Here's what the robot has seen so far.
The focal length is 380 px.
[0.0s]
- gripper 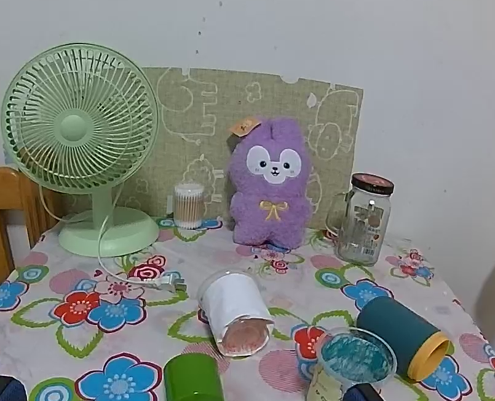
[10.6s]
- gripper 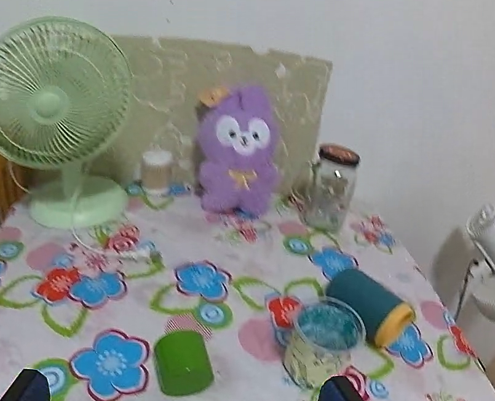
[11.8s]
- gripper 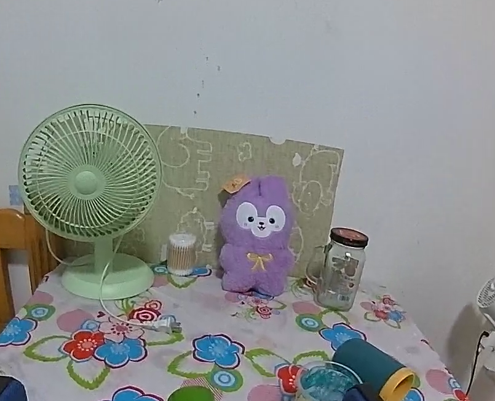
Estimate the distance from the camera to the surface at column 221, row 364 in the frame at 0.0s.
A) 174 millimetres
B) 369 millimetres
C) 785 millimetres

B

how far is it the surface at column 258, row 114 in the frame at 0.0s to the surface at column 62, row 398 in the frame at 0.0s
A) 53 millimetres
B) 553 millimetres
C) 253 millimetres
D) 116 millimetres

B

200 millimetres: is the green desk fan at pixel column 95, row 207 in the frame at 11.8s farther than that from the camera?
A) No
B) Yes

B

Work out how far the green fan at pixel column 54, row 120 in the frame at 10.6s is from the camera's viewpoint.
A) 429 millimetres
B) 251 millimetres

A

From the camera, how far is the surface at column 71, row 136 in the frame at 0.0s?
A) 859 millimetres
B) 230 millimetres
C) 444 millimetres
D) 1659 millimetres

C

